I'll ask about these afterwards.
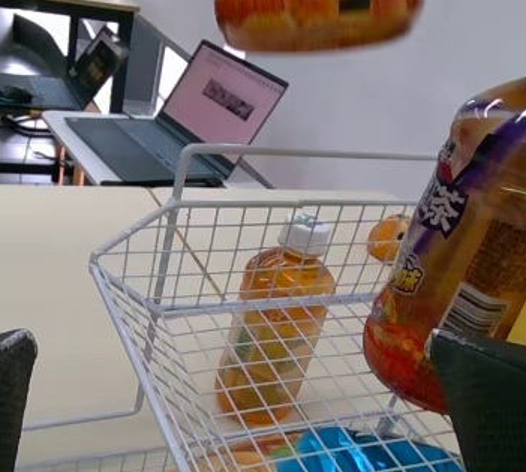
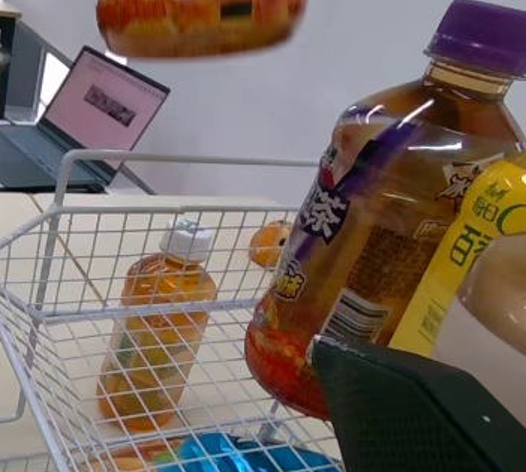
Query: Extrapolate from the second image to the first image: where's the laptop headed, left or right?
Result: right
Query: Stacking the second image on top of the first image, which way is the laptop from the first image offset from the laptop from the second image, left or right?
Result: right
